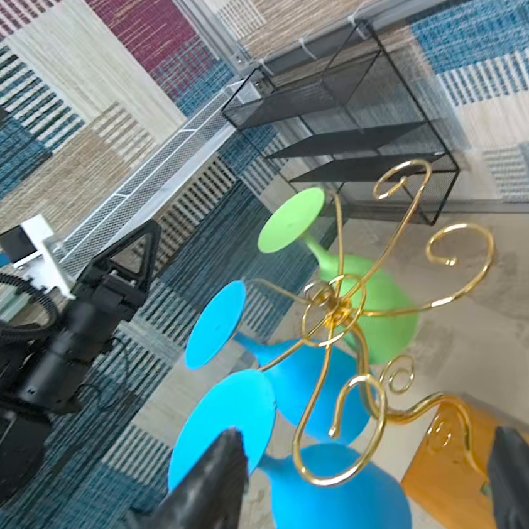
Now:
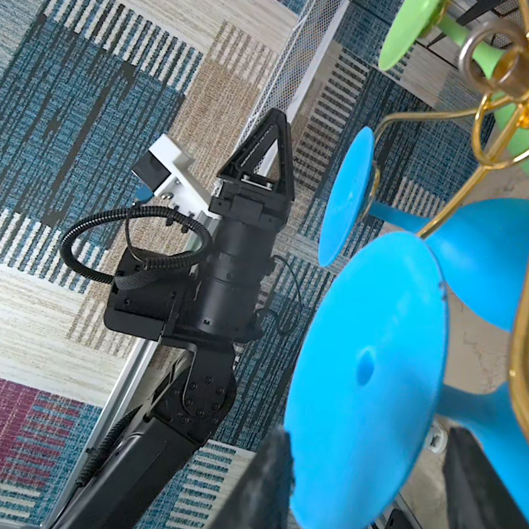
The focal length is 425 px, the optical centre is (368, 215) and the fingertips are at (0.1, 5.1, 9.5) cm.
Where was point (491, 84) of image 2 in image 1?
[314, 303]
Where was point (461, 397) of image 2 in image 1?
[270, 459]
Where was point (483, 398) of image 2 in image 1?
[280, 460]
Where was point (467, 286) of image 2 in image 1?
[282, 395]
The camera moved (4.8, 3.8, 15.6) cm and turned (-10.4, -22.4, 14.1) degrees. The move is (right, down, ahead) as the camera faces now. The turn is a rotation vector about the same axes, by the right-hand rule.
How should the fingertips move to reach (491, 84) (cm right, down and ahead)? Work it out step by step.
In image 1: (314, 303)
Lens distortion: small, but non-square pixels can throw off triangulation
Depth ≈ 14.2 cm
Right of the camera ≈ 4.1 cm
Down from the camera ≈ -4.1 cm
Offset = (right, down, depth) - fingertips = (4.1, -4.1, 14.2) - (0.1, 5.1, 9.5) = (4.0, -9.2, 4.7) cm
Between the fingers? no
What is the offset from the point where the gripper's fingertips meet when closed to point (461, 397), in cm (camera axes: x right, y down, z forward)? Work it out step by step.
In image 1: (270, 459)
Lens distortion: small, but non-square pixels can throw off triangulation
Depth ≈ 13.4 cm
Right of the camera ≈ 2.9 cm
Down from the camera ≈ 5.4 cm
Offset = (right, down, depth) - fingertips = (2.9, 5.4, 13.4) - (0.1, 5.1, 9.5) = (2.8, 0.3, 3.9) cm
Between the fingers? no
